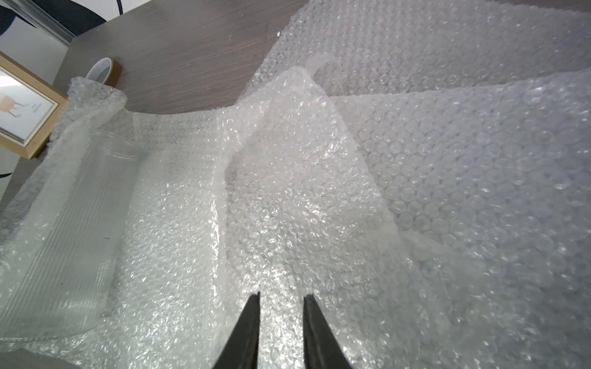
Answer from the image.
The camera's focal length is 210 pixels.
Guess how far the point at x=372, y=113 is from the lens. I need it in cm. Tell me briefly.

It's roughly 18.3 centimeters from the lens.

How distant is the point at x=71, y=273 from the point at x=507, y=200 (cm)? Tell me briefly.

Roughly 38.9 centimeters.

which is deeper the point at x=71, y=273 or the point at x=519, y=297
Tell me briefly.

I think the point at x=71, y=273.

